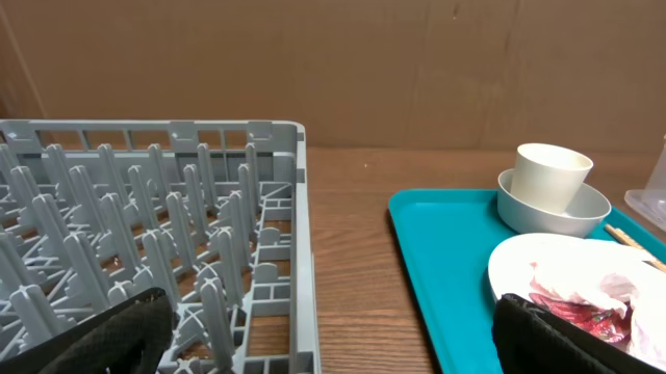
(1) How far are the pincers' tips from the white cup? Give it in centimeters. Just the number.
Solution: 36.6
(2) What is the depth gap between the gripper fingertips and the bowl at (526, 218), along the approach direction only? Give it in centimeters. Just the number.
Solution: 25.7
